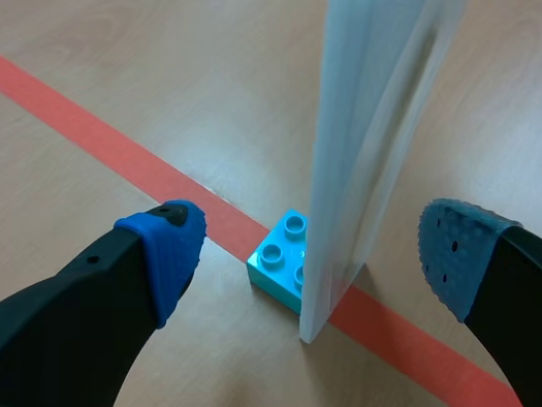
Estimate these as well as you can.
> In terms of depth, which comes first from the camera: the point at [179, 195] or the small cyan brick at [283, 257]?
(1) the point at [179, 195]
(2) the small cyan brick at [283, 257]
2
> In terms of depth, which comes first from the camera: the point at [149, 44] or the point at [11, 353]?
(1) the point at [149, 44]
(2) the point at [11, 353]
2
> In terms of depth, which comes first from the camera: the point at [8, 358] or the point at [25, 68]?
(1) the point at [8, 358]
(2) the point at [25, 68]
1
> In terms of depth, which comes first from the camera: the point at [86, 166] or the point at [458, 326]?
(1) the point at [458, 326]
(2) the point at [86, 166]
1
